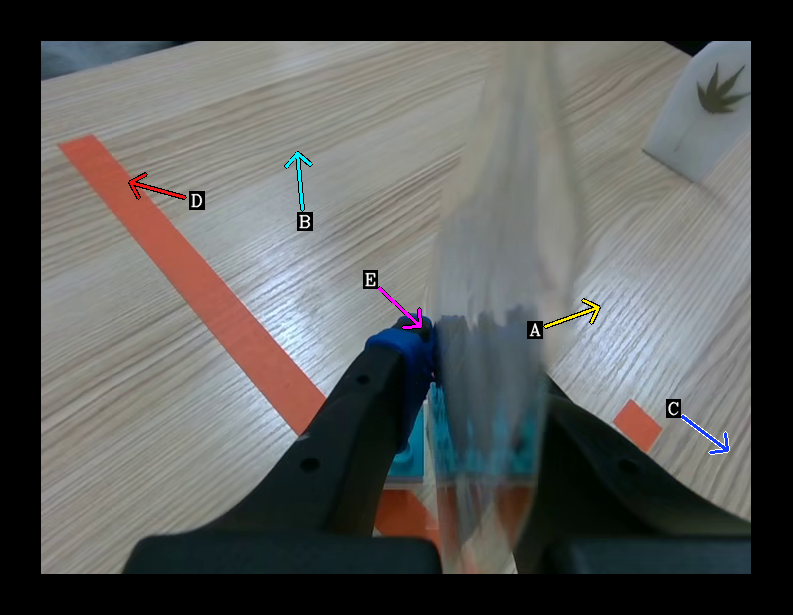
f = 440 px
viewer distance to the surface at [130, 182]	25.5 centimetres.
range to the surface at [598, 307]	25.4 centimetres.
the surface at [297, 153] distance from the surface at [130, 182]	9.9 centimetres.
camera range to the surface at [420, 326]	13.5 centimetres.
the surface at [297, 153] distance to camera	28.4 centimetres.
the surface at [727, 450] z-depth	21.8 centimetres.
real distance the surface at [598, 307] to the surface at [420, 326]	16.2 centimetres.
